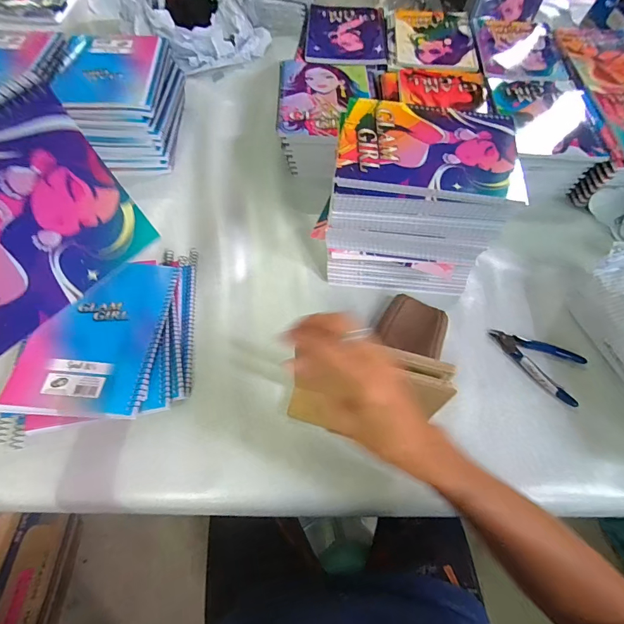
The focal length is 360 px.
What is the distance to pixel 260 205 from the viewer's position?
597mm

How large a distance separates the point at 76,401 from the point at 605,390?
0.63 meters

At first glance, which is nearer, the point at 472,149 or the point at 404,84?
the point at 472,149

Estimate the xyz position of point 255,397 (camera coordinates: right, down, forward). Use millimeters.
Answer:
(-65, 100, 424)

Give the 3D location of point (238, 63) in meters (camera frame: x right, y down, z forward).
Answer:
(-0.162, -0.547, 0.801)

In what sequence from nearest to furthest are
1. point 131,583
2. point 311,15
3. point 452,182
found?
point 452,182 < point 311,15 < point 131,583

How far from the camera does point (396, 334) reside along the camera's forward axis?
0.47m

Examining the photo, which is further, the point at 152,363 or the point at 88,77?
the point at 88,77

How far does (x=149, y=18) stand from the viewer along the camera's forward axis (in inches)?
28.25

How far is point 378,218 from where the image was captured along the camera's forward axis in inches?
16.63

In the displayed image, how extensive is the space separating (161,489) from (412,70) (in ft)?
2.49

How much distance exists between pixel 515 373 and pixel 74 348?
54.0 centimetres

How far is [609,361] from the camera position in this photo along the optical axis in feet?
1.53

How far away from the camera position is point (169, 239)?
55.4cm

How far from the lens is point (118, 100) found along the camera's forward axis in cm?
54.3

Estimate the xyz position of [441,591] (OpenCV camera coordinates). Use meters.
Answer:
(0.164, 0.354, 0.461)

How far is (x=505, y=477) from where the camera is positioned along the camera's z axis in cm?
40.6

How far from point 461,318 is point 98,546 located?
1.18 meters

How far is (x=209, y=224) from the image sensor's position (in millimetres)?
583

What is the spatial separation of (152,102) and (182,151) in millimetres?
99

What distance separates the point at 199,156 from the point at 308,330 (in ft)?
1.72

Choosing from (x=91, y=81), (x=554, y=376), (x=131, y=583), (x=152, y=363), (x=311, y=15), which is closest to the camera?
(x=152, y=363)
